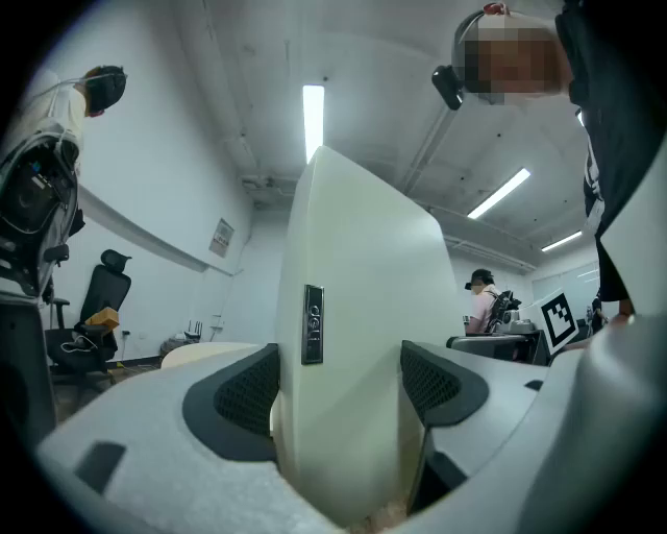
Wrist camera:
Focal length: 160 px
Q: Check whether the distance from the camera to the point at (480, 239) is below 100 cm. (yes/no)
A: no
